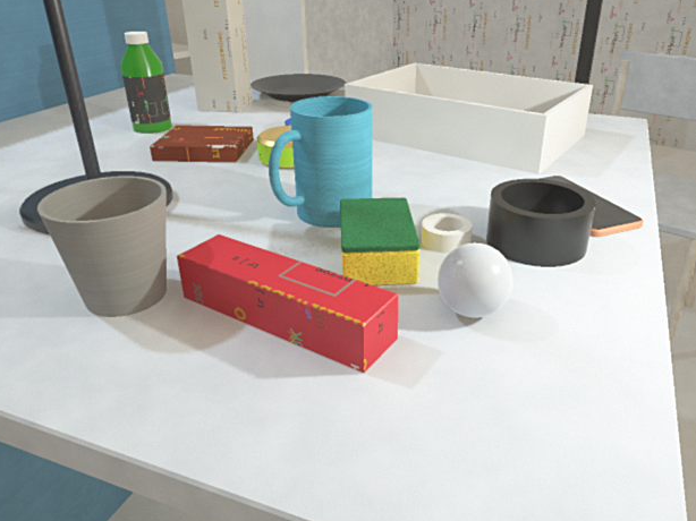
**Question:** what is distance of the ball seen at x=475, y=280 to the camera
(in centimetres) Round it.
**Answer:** 41 cm

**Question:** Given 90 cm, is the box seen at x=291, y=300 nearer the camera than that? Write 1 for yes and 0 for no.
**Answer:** 1

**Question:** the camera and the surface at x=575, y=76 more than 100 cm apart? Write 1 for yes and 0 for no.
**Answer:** 1

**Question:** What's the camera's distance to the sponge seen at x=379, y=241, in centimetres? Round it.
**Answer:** 47 cm

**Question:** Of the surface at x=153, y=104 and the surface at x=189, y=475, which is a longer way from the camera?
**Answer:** the surface at x=153, y=104

